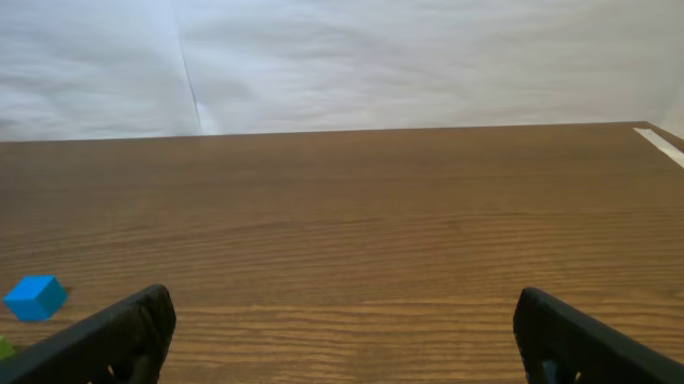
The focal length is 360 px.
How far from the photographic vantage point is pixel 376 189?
478 mm

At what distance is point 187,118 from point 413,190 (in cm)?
42.6

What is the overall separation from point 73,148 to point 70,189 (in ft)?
0.537

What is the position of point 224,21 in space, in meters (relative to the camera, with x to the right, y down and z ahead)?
(-0.181, -0.263, 0.546)

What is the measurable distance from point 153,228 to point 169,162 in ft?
0.590

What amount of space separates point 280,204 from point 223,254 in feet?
0.342

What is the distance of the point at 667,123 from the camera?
0.658m

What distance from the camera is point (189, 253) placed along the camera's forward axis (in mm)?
378

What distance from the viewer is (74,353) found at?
2.66 inches

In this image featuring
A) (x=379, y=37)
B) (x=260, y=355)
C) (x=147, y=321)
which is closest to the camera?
(x=147, y=321)

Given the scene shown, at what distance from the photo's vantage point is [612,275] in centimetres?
33.2

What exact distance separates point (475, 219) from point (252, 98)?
16.48 inches

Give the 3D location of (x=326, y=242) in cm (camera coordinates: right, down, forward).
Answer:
(-1.7, 5.6, 38.7)

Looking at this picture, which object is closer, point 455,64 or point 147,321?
point 147,321

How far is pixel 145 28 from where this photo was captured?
0.550 metres

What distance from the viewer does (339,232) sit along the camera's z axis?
0.403m

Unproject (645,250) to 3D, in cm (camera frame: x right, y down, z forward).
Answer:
(31.2, 6.0, 36.0)

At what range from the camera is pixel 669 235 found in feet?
1.242

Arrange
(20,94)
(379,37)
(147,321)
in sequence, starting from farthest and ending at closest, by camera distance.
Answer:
(20,94) > (379,37) > (147,321)

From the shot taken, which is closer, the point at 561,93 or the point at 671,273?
the point at 671,273

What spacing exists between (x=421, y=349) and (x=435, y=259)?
10.7 cm

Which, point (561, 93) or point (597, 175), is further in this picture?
point (561, 93)

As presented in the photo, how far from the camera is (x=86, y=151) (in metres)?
0.604
